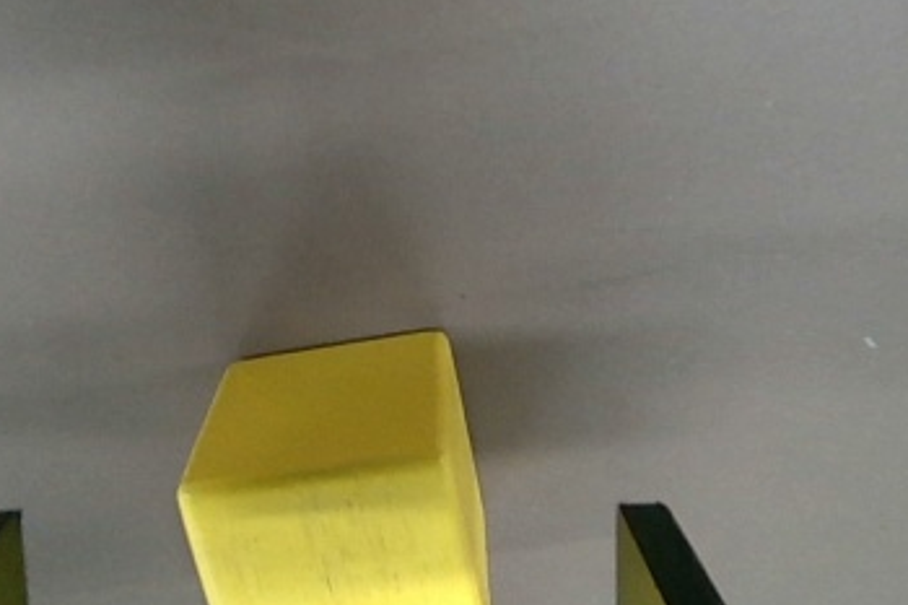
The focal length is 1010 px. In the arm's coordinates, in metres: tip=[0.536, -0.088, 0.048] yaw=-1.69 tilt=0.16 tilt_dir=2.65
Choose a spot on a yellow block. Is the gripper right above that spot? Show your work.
Yellow block: pixel (333, 512)
Going straight down, the gripper lands at: (323, 512)
Gap right in the picture ≈ 0.002 m
Gap up in the picture ≈ 0.000 m
Picture right, in the arm's axes = (cos(yaw), sin(yaw)) = (cos(-1.69), sin(-1.69)) = (-0.119, -0.993)
Picture up, in the arm's axes = (-sin(yaw), cos(yaw)) = (0.993, -0.119)
Move = gap right * picture right + gap up * picture up = 0.002 * (-0.119, -0.993) + 0.000 * (0.993, -0.119) = (0.000, -0.002) m
Goal = tip + move = (0.536, -0.088) + (0.000, -0.002) = (0.536, -0.090) m
Distance to move = sqrt(0.000^2 + (-0.002)^2) = 0.002 m
Lined up (within 0.02 m)? 0.002 < 0.02, so yes
